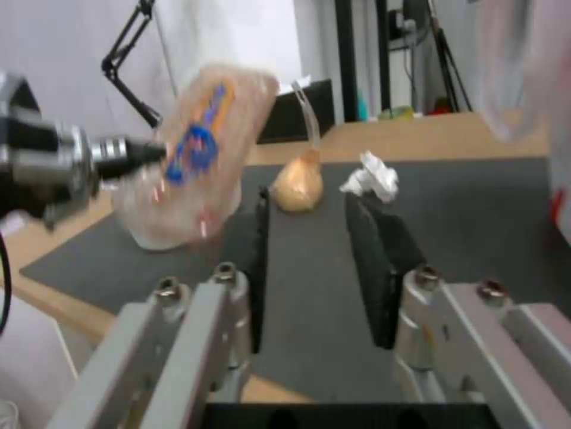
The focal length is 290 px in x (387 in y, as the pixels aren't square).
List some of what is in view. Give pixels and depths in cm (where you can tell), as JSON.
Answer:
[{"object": "crumpled tissue", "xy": [372, 175], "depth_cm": 41.1}, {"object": "clear tray", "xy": [196, 155]}, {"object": "yellowish knotted bag", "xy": [299, 185], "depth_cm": 44.4}]

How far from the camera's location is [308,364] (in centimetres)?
24.8

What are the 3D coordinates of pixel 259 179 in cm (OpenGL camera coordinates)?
(-5.6, 5.4, -61.5)

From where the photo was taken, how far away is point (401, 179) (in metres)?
0.466

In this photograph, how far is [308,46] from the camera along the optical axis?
0.926 m

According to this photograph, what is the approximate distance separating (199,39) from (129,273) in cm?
78.0

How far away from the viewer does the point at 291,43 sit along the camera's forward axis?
862 mm

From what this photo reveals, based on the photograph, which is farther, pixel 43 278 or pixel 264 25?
pixel 264 25

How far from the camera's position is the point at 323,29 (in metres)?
1.006

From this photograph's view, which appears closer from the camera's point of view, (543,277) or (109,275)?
(543,277)

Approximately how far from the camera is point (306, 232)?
0.401m

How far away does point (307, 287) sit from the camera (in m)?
0.321

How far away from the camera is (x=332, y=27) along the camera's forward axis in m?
1.049

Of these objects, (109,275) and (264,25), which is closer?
(109,275)

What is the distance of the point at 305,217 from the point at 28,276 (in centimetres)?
46.4

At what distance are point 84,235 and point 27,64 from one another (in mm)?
838

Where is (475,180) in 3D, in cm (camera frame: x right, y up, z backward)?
(27.7, 3.6, -41.8)

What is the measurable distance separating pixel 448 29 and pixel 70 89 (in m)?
2.692
